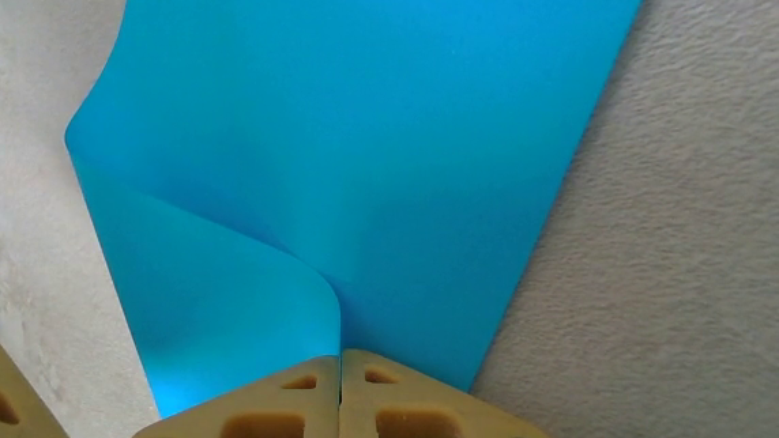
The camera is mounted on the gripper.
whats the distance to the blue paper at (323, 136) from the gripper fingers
4 cm.
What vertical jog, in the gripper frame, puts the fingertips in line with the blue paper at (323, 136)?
Up 4 cm.
